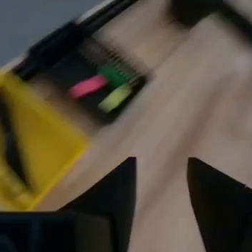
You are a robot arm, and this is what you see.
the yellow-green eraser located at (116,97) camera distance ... 14.1 inches
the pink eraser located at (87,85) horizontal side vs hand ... left
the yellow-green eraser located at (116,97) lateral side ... left
